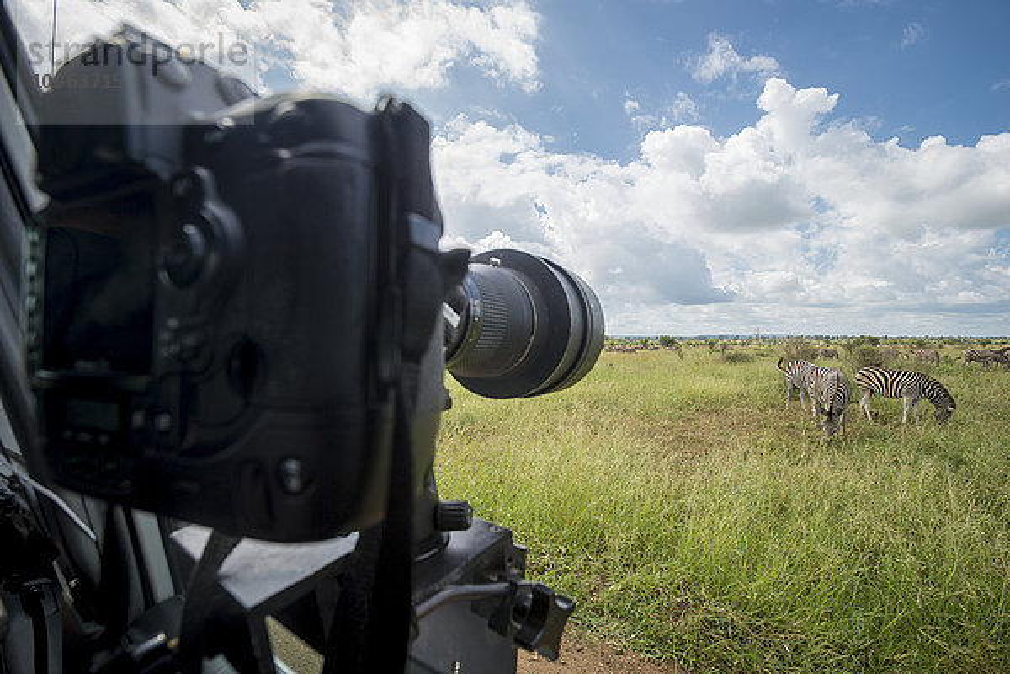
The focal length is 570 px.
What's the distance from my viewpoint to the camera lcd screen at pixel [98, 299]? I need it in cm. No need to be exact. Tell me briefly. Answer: The distance between the lens and the camera lcd screen at pixel [98, 299] is 21 cm.
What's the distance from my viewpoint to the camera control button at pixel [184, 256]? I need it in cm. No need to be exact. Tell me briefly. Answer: The distance between the lens and the camera control button at pixel [184, 256] is 18 cm.
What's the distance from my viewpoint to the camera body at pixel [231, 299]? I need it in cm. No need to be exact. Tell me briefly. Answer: The distance between the lens and the camera body at pixel [231, 299] is 19 cm.
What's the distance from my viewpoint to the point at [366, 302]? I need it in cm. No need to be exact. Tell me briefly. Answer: The distance between the lens and the point at [366, 302] is 19 cm.
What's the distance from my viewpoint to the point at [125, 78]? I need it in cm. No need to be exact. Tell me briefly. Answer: The distance between the lens and the point at [125, 78] is 19 cm.
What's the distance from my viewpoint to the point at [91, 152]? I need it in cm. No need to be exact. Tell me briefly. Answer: The distance between the lens and the point at [91, 152] is 20 cm.
